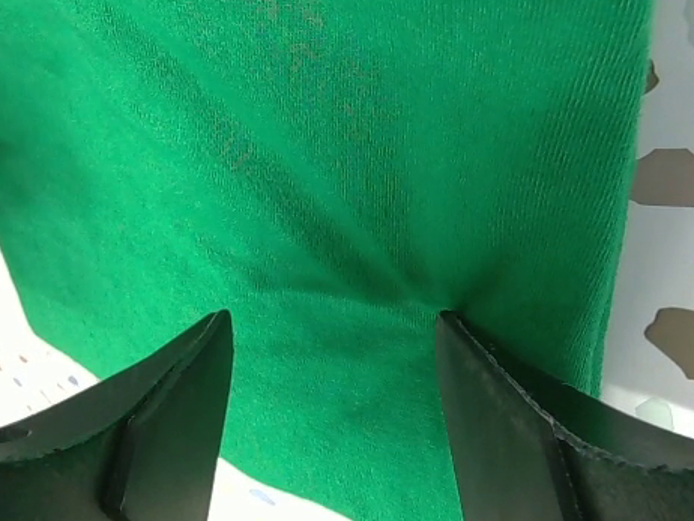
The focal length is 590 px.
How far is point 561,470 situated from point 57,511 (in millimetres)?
54

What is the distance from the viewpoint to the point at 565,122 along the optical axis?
101mm

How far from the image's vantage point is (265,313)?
16.6 cm

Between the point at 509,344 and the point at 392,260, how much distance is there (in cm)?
3.2

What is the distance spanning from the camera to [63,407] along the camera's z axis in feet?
0.28

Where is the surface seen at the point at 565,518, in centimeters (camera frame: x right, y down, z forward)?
(2.5, 2.9, 6.7)

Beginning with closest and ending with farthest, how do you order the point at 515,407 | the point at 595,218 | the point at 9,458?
1. the point at 9,458
2. the point at 515,407
3. the point at 595,218

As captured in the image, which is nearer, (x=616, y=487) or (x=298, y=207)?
(x=616, y=487)

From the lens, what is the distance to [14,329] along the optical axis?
37.0cm

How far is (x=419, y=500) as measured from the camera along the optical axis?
0.557 feet

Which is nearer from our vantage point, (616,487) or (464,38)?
(616,487)

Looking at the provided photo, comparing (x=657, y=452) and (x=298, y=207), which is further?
(x=298, y=207)

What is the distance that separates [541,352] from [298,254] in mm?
61

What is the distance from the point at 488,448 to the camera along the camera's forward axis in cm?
10.0

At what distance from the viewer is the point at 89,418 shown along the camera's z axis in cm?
8.0

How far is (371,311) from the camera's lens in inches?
5.82

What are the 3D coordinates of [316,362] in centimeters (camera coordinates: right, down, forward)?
(-0.9, 2.9, 16.6)

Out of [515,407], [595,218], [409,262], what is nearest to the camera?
[515,407]

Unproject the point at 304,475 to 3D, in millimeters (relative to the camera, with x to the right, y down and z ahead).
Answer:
(-14, 70, 194)

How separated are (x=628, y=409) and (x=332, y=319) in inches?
2.93

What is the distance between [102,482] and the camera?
0.07 metres

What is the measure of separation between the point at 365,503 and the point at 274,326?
0.07 meters

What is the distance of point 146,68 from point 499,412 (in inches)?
4.42
